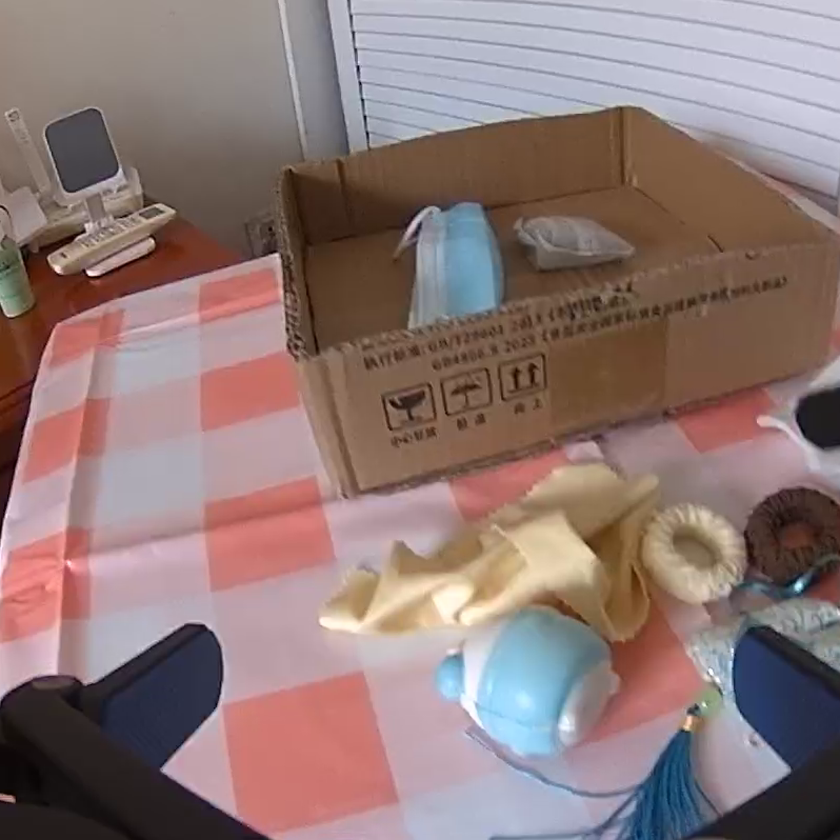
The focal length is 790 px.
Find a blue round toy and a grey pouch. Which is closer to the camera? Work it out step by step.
Blue round toy: pixel (541, 682), depth ≈ 22.5 cm
Grey pouch: pixel (573, 242), depth ≈ 41.9 cm
Compare the depths: 22.5 < 41.9
Closer to the camera: blue round toy
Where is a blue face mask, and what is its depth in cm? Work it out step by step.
Pixel: (452, 261)
Endpoints: (415, 268), (500, 256)
Size in pixels = sqrt((500 - 415)^2 + (268 - 256)^2) = 86 px
Physical size ≈ 4.6 cm
Depth = focal length * physical size / size in pixels = 790 * 4.6 / 86 = 42.3 cm
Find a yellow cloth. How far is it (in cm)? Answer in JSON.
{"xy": [520, 561], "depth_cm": 27.4}
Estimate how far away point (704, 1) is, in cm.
56.6
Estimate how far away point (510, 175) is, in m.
0.526
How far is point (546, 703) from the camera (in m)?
0.224
